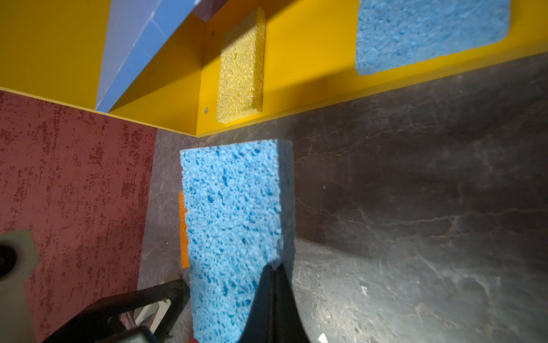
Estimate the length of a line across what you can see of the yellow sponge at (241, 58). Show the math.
Physical span ≈ 12.1 cm
Opposite edges: (238, 118), (244, 19)
Span in the image = sqrt((244 - 238)^2 + (118 - 19)^2) = 99 px
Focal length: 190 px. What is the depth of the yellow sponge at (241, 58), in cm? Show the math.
Depth = focal length * physical span / span in the image = 190 * 12.1 / 99 = 23.2 cm
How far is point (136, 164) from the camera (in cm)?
54.8
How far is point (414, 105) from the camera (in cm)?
13.9
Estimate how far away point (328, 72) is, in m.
0.175
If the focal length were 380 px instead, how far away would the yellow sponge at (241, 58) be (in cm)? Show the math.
Depth = focal length * physical span / span in the image = 380 * 12.1 / 99 = 46.4 cm
